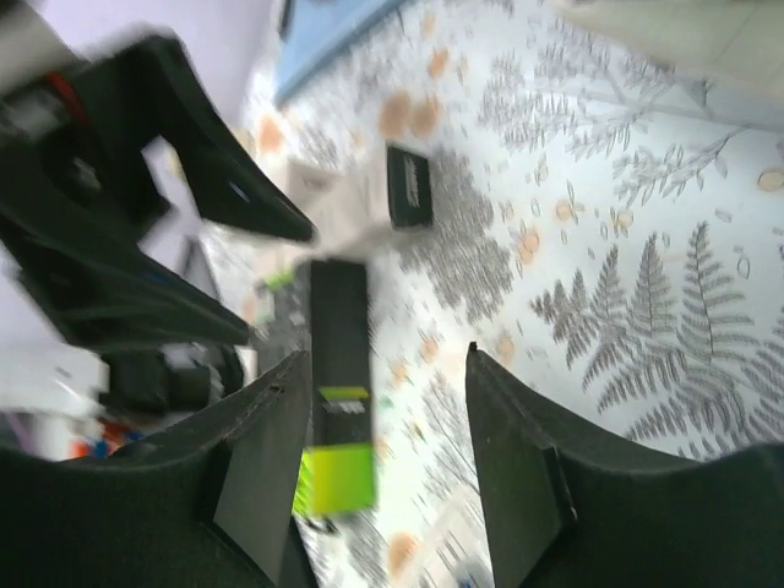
Scanning the photo from its right edge to its left, does the centre come after or before the floral cloth at pixel (603,245)?
Answer: after
Mirror this picture across its horizontal midline: is the floral cloth at pixel (603,245) now right or left of centre?
Answer: right
